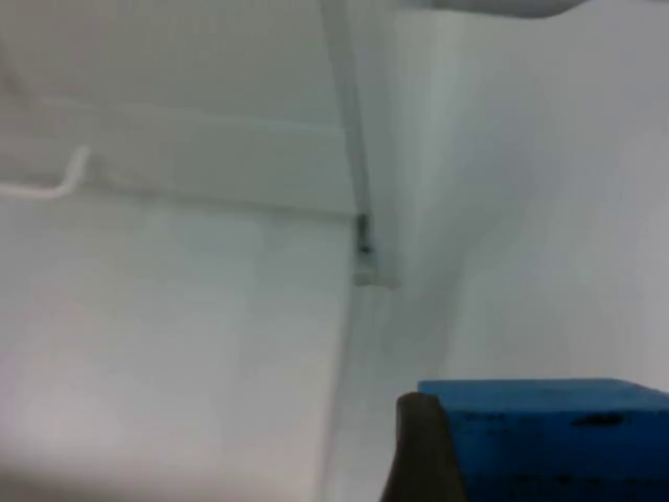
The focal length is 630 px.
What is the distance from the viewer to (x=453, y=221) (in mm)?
412

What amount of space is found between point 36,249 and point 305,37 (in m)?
0.296

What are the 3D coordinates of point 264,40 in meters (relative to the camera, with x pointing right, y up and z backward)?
(-0.022, 0.073, -0.205)

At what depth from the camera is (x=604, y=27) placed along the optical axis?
460 mm

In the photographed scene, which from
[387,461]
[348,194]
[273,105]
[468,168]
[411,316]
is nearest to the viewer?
[273,105]

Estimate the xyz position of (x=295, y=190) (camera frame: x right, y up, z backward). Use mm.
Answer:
(-18, 37, -298)

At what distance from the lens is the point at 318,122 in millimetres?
243

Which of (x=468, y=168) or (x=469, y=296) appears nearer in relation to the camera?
(x=469, y=296)

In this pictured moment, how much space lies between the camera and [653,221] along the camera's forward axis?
0.403 metres

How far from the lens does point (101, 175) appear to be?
316mm

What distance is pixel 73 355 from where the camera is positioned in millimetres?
396

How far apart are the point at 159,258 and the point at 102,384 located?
0.278 ft

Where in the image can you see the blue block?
(544, 434)

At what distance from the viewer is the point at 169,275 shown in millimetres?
411

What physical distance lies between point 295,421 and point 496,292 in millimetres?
145

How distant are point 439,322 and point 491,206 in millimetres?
87

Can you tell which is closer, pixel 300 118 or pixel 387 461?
pixel 300 118

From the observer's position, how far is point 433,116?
0.444 meters
